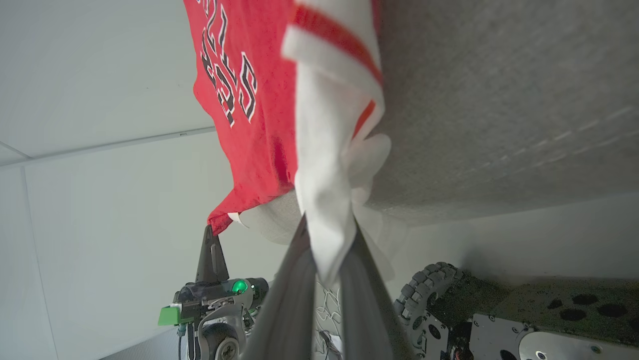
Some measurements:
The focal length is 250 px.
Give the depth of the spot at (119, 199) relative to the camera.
967mm
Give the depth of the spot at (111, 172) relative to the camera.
976mm
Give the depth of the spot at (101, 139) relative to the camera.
951mm
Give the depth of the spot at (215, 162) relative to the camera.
1177mm
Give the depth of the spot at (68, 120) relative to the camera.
796mm
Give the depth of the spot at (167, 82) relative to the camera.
852mm
